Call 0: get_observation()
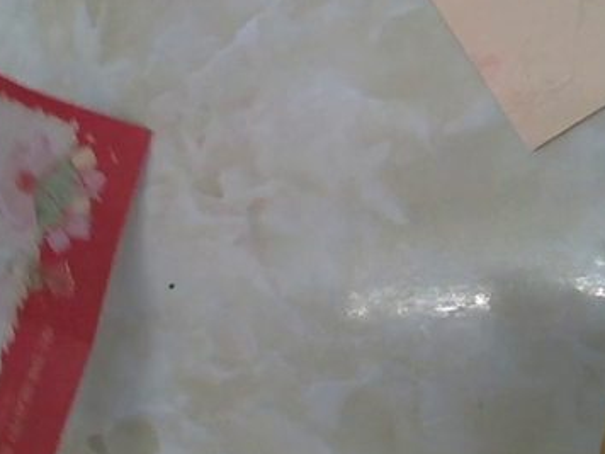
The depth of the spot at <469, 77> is 19.1 centimetres.
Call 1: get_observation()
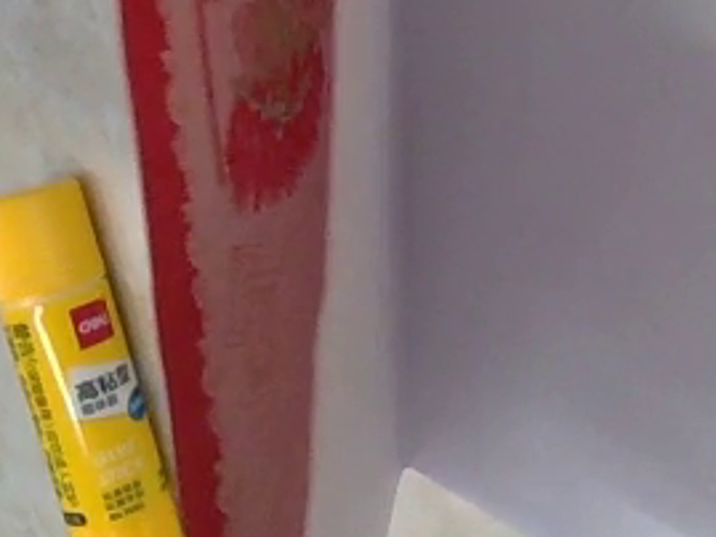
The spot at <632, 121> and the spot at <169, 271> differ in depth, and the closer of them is the spot at <169, 271>.
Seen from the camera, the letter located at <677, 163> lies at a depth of 13.1 centimetres.
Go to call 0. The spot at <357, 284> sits 21.0 centimetres from the camera.
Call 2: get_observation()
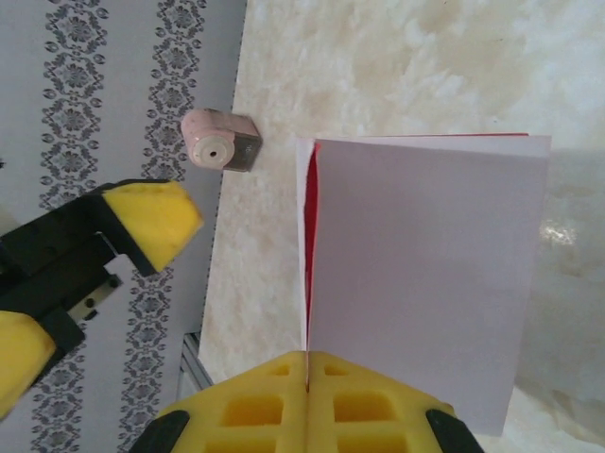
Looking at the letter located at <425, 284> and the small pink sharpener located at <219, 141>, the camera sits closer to the letter.
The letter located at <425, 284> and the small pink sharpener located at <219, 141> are 37.3 centimetres apart.
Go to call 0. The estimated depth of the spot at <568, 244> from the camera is 17.8 centimetres.
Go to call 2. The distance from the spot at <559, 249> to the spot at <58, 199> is 60.3 centimetres.
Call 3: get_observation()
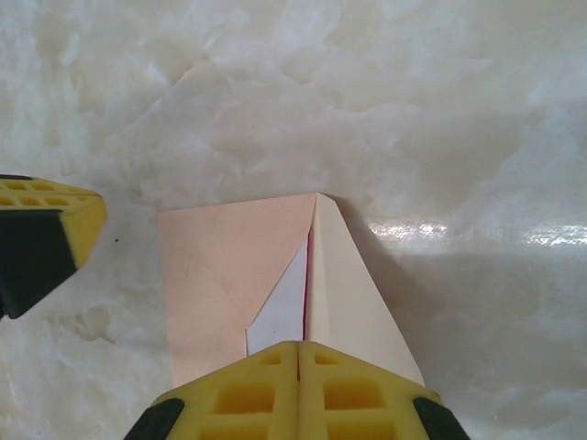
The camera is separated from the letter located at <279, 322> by 20.0 centimetres.
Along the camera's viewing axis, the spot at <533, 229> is 14.9 centimetres out.
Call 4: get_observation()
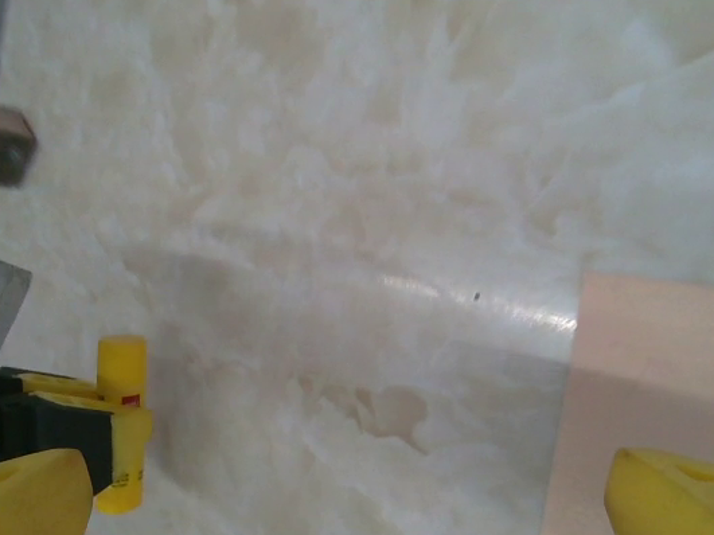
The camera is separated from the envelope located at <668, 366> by 18.7 centimetres.
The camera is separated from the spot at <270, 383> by 29.2 centimetres.
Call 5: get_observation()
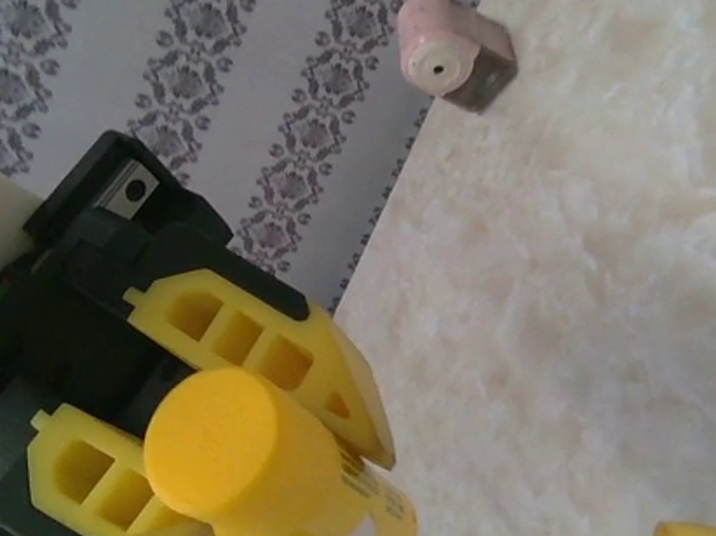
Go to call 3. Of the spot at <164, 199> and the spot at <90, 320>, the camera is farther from the spot at <90, 320>.
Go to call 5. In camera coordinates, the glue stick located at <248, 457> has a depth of 11.0 centimetres.
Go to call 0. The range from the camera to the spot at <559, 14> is 17.8 centimetres.
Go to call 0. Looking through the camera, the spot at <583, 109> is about 17.5 centimetres away.
